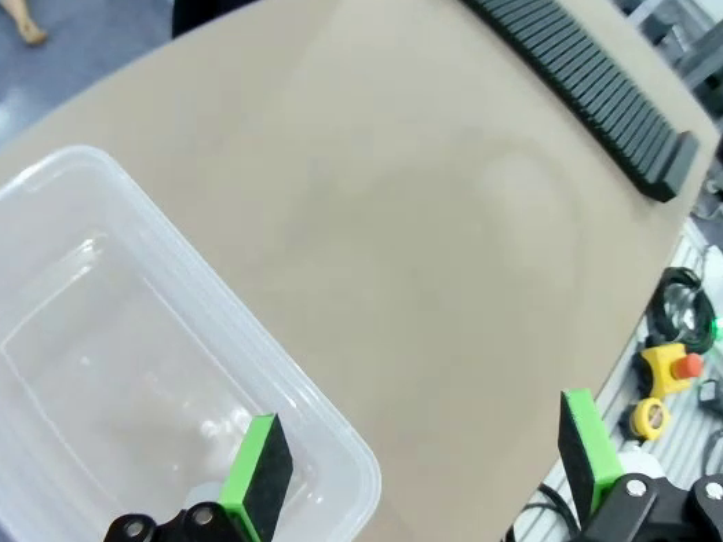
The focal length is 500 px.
what is distance of the spot at pixel column 416, row 508 to the camera
Give it in m.
Answer:
0.402
what is distance of the spot at pixel column 299, row 442 to the camera
Give it in m.
Answer:
0.393
what is distance of the spot at pixel column 481, row 194 to the camera
Give it in m.
Answer:
0.535
what is distance of the spot at pixel column 278, row 255 to the camera
Give it in m.
Answer:
0.441
